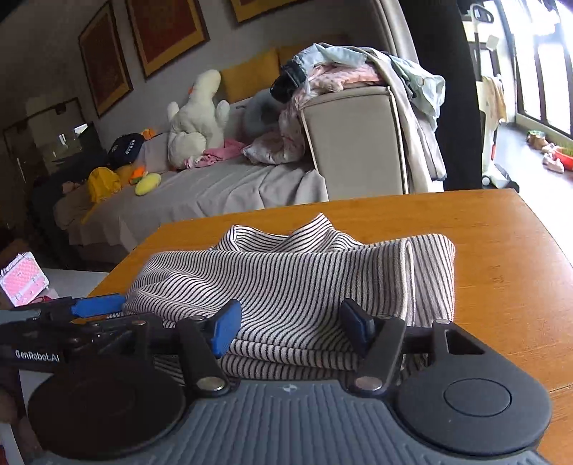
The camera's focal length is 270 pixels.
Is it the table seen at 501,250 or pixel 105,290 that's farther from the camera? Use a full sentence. From the camera's viewpoint, the farther of the table seen at 501,250 and pixel 105,290 is pixel 105,290.
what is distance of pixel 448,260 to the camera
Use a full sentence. In camera coordinates, pixel 448,260 has a depth of 136 mm.
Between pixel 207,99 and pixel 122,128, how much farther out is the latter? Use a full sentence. Seen from the camera, pixel 122,128 lies further off than pixel 207,99 by about 669 mm.
